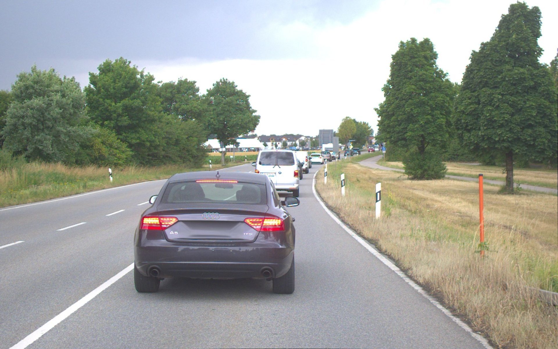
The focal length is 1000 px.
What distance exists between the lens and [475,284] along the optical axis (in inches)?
436

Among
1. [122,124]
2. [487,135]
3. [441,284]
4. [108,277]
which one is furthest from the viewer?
[122,124]

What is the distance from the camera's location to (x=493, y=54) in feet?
175

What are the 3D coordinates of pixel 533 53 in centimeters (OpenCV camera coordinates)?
(1372, -622, 5330)

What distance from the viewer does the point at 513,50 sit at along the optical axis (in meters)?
53.0

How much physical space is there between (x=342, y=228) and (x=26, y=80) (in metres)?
52.7

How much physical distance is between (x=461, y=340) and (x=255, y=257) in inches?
96.0

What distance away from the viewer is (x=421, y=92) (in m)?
71.7

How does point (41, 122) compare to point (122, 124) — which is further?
point (122, 124)

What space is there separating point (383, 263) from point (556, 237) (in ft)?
48.2

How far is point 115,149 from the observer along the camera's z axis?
76.8m

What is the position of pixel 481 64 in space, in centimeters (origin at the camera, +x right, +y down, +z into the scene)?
(1110, -574, 5414)

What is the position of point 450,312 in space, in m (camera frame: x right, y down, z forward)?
(1.80, 1.46, 10.35)

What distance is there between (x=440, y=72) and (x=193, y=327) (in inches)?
2549

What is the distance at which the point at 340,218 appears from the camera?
88.0 ft

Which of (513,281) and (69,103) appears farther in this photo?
(69,103)

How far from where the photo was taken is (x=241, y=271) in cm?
1018

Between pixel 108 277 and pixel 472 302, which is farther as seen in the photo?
pixel 108 277

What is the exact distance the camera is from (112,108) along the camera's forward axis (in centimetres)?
7997

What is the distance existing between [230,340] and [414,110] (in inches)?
2545

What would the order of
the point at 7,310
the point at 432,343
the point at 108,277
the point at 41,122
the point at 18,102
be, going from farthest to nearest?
the point at 18,102
the point at 41,122
the point at 108,277
the point at 7,310
the point at 432,343

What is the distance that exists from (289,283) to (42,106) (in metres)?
50.2

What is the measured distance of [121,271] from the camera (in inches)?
542
